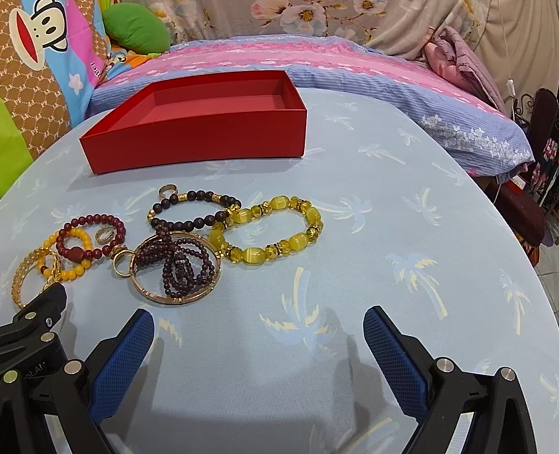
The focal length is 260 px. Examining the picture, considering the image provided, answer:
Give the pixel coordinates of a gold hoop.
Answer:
(178, 268)

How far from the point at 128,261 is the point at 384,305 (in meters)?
0.17

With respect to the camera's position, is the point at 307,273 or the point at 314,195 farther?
the point at 314,195

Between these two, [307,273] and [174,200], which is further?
[174,200]

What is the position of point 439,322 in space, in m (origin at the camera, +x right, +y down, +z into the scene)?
(0.101, 0.057, 0.132)

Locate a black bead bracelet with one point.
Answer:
(191, 211)

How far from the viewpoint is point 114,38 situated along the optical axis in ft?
2.11

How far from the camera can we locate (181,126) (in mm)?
219

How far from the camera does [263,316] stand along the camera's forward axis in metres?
0.14

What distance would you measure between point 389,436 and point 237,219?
16.9cm

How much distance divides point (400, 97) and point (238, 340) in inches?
23.36

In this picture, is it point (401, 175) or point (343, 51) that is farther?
point (343, 51)

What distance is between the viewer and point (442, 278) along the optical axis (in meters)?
0.16

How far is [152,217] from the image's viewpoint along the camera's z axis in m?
0.19

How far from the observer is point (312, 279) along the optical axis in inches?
6.15

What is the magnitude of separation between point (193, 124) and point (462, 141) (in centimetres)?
60.5

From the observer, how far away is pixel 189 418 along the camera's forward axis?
0.09 meters

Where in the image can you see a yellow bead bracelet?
[270,230]

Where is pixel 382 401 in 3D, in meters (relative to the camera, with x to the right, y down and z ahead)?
(0.054, 0.085, 0.102)

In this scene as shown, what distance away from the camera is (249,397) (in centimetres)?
10.5
